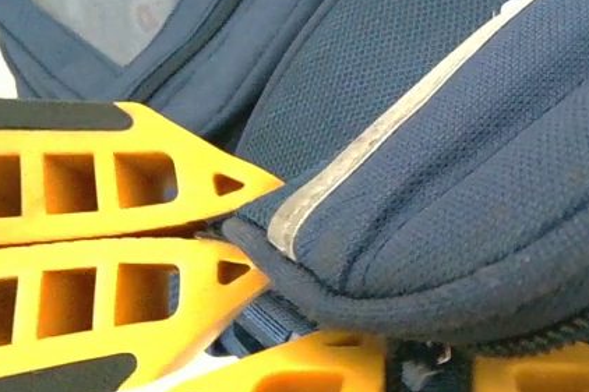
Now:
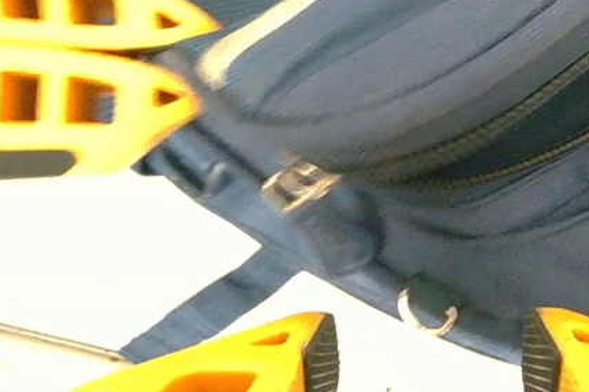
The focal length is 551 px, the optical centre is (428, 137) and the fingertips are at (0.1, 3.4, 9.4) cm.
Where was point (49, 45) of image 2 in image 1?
[101, 235]
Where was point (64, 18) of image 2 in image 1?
[120, 198]
